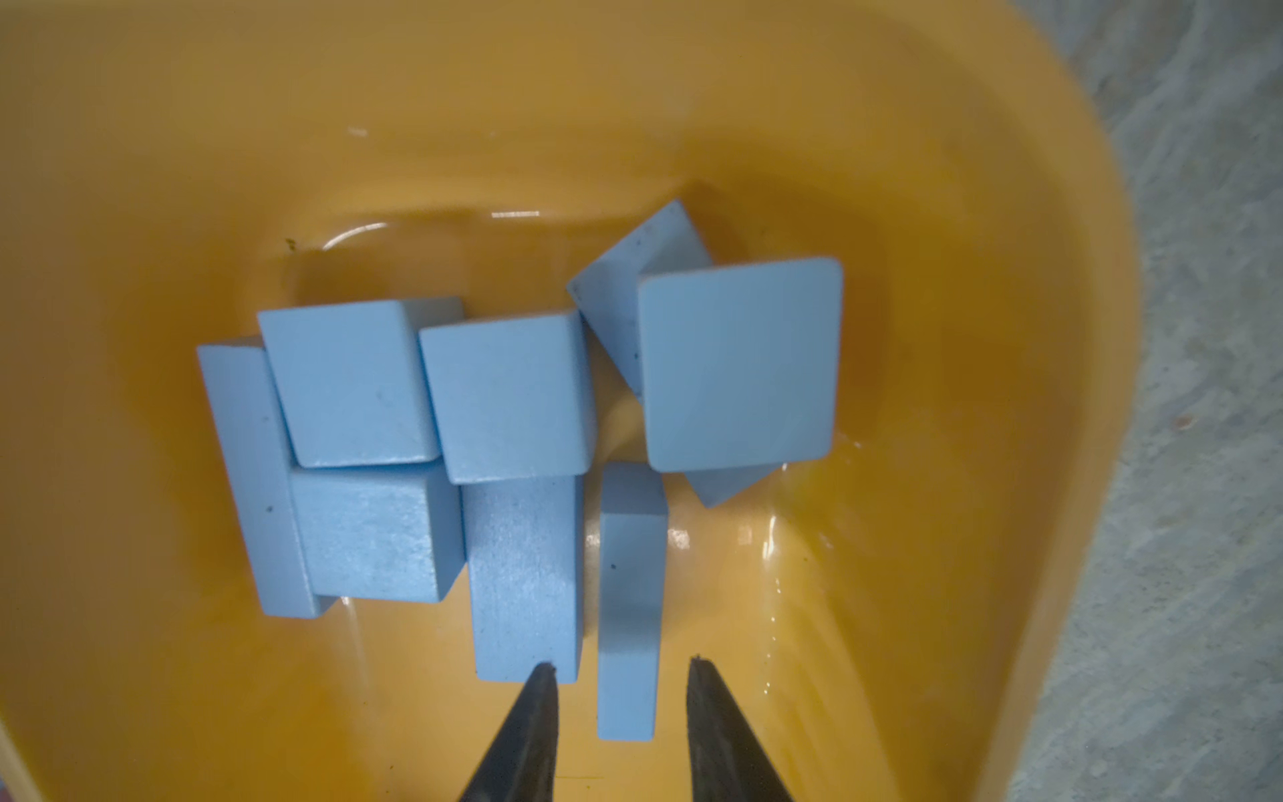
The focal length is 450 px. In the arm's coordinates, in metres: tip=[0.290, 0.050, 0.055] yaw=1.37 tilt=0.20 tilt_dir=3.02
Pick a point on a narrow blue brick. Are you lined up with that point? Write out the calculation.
Narrow blue brick: pixel (624, 605)
Spot straight below the gripper: (628, 635)
Offset right in the picture ≈ -0.002 m
Offset up in the picture ≈ 0.008 m
Picture right, in the arm's axes = (cos(yaw), sin(yaw)) = (cos(1.37), sin(1.37)) = (0.199, 0.980)
Picture up, in the arm's axes = (-sin(yaw), cos(yaw)) = (-0.980, 0.199)
Move = offset right × picture right + offset up × picture up = -0.002 × (0.199, 0.980) + 0.008 × (-0.980, 0.199) = (-0.008, 0.000) m
Goal = tip + move = (0.290, 0.050) + (-0.008, 0.000) = (0.282, 0.050) m
Length of the move = √((-0.008)² + 0.000²) = 0.008 m
Lined up (within 0.02 m)? 0.008 < 0.02, so yes
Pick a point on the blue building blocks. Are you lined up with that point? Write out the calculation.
Blue building blocks: pixel (510, 396)
Spot straight below the gripper: (628, 635)
Offset right in the picture ≈ -0.024 m
Offset up in the picture ≈ 0.055 m
Picture right, in the arm's axes = (cos(yaw), sin(yaw)) = (cos(1.37), sin(1.37)) = (0.199, 0.980)
Picture up, in the arm's axes = (-sin(yaw), cos(yaw)) = (-0.980, 0.199)
Move = offset right × picture right + offset up × picture up = -0.024 × (0.199, 0.980) + 0.055 × (-0.980, 0.199) = (-0.059, -0.013) m
Goal = tip + move = (0.290, 0.050) + (-0.059, -0.013) = (0.231, 0.037) m
Length of the move = √((-0.059)² + (-0.013)²) = 0.060 m
Lined up (within 0.02 m)? 0.060 ≥ 0.02, so no
